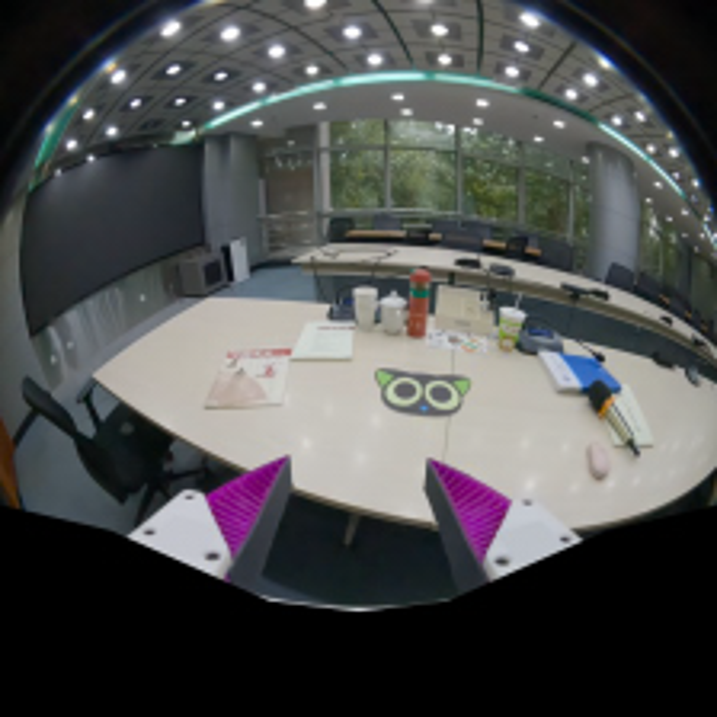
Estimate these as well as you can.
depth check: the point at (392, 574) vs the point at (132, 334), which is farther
the point at (132, 334)

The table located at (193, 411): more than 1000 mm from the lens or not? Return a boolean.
false

